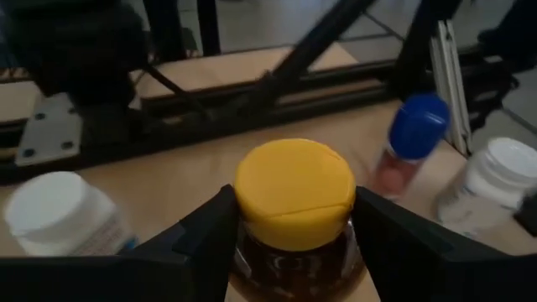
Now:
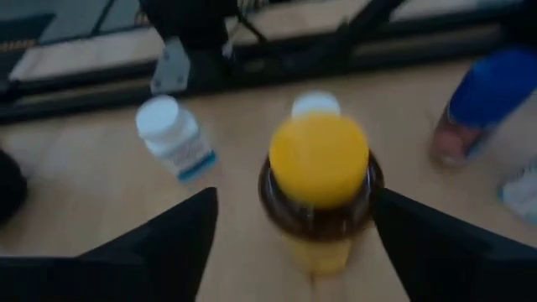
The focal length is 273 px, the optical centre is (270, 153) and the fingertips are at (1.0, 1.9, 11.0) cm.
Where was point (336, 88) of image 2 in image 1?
[269, 137]
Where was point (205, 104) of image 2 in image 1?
[108, 172]
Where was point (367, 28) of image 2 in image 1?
[290, 77]
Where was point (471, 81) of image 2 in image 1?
[405, 121]
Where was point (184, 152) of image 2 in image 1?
[93, 245]
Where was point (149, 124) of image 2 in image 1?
[34, 217]
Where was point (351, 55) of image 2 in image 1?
[275, 105]
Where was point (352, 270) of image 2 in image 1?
out of view
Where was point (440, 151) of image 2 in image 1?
[383, 187]
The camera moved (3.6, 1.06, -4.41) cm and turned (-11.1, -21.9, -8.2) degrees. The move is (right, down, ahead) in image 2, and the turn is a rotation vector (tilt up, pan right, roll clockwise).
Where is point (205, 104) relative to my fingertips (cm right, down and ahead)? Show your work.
In image 1: (108, 172)
Lens distortion: small
With the camera's turn undone = (108, 172) rotated by (11.1, 21.9, 8.2) degrees = (229, 106)
Shift in x = 229 - 205 = 24 px
Pixels from centre = 229 - 270 = -41 px
Depth = (focal length × move right - pixels from centre × move ahead) / shift = (273 × 3.6 - (-41) × (-4.41)) / 24 = (982.8 - 180.81) / 24 = 801.99 / 24 = 33.4 cm
Right of the camera = (x - centre x) × depth / focal length = (205 - 270) × 33.4 / 273 = -8.0 cm
Down from the camera = (y - centre y) × depth / focal length = (104 - 153) × 33.4 / 273 = -6.0 cm
From the fingertips = (right, down, depth) - fingertips = (-8.0, -6.0, 33.4) - (1.0, 1.9, 11.0) = (-9.0, -7.9, 22.4) cm
Between the fingers? no
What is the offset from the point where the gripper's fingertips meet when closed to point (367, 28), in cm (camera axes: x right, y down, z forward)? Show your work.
In image 1: (290, 77)
Lens distortion: small
With the camera's turn undone = (290, 77) rotated by (11.1, 21.9, 8.2) degrees = (429, 15)
Shift in x = 429 - 367 = 62 px
Pixels from centre = 429 - 270 = 159 px
Depth = (focal length × move right - pixels from centre × move ahead) / shift = (273 × 3.6 - 159 × (-4.41)) / 62 = (982.8 - (-701.19)) / 62 = 1683.99 / 62 = 27.2 cm
Right of the camera ≈ 9.7 cm
Down from the camera ≈ -12.6 cm
From the fingertips = (right, down, depth) - fingertips = (9.7, -12.6, 27.2) - (1.0, 1.9, 11.0) = (8.7, -14.5, 16.2) cm
Between the fingers? no
